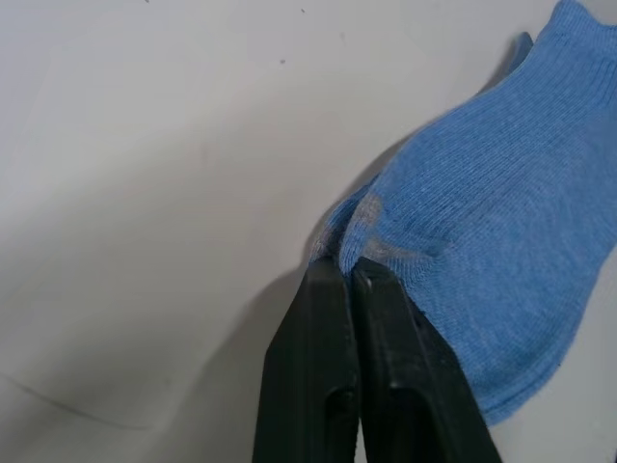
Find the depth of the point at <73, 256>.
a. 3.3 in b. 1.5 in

a. 3.3 in

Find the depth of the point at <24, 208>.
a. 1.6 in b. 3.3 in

b. 3.3 in

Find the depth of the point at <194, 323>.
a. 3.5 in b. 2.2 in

a. 3.5 in

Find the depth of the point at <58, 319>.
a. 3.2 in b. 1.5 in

a. 3.2 in

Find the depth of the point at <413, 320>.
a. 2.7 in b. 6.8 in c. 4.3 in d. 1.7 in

a. 2.7 in

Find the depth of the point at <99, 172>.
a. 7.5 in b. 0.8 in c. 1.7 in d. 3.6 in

d. 3.6 in

